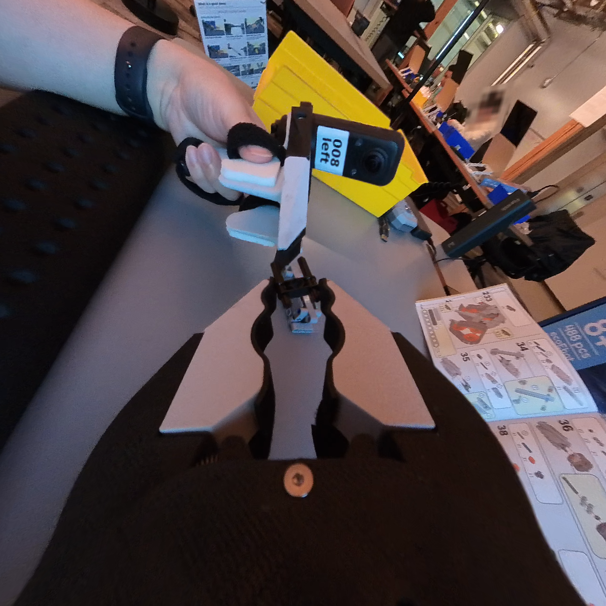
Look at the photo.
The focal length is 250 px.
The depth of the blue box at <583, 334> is 0.28 m.
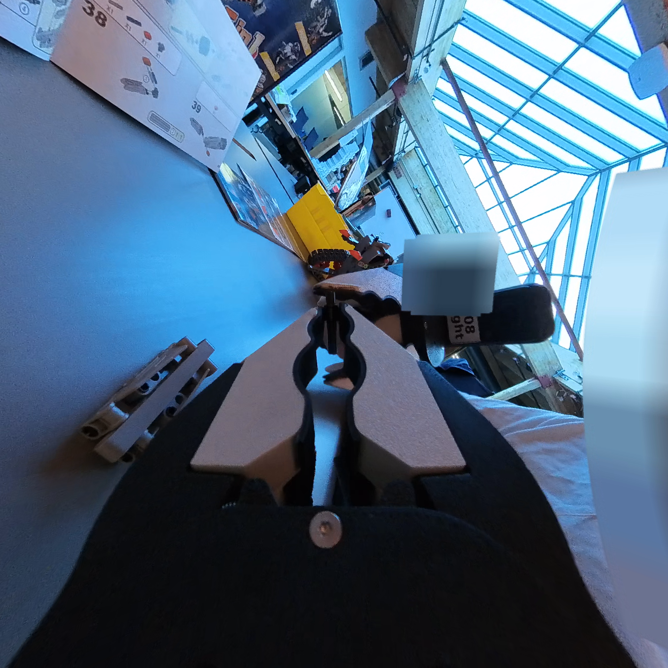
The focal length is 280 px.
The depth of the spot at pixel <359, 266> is 0.53 m.
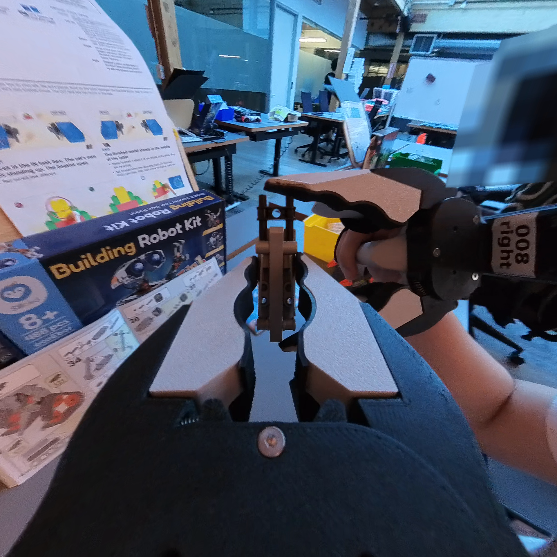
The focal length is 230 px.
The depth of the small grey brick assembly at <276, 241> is 0.13 m.
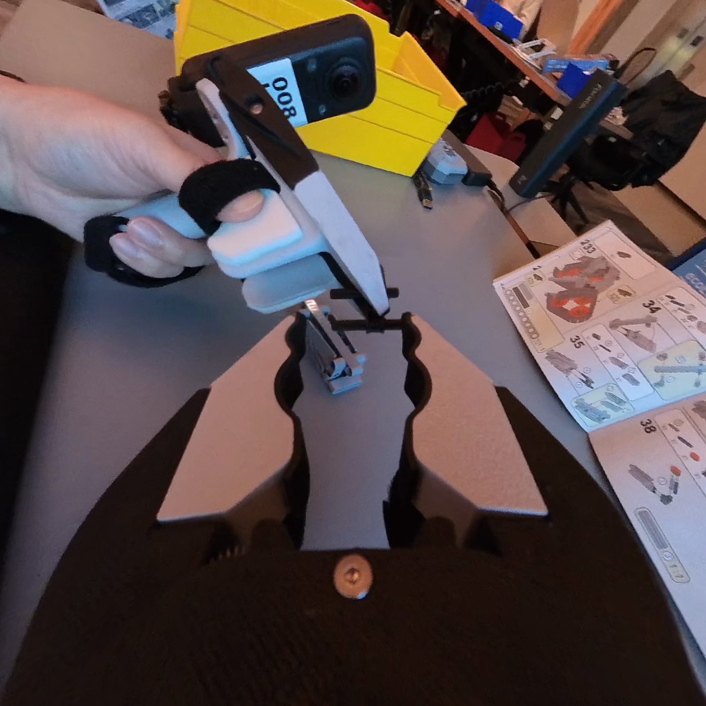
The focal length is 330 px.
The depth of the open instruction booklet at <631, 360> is 0.27 m.
